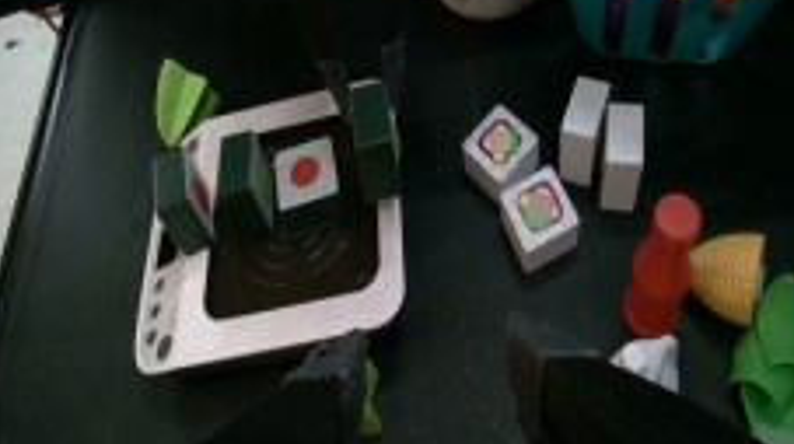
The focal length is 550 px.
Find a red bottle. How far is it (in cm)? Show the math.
Location: (659, 284)
Opposite edges: (634, 258), (688, 272)
Apparent size = √((688 - 634)² + (272 - 258)²) = 56 px
Actual size ≈ 2.7 cm
Depth = focal length × actual size / apparent size = 550 × 2.7 / 56 = 26.5 cm
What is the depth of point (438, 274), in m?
0.364
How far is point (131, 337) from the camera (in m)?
0.388
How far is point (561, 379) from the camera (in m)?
0.094
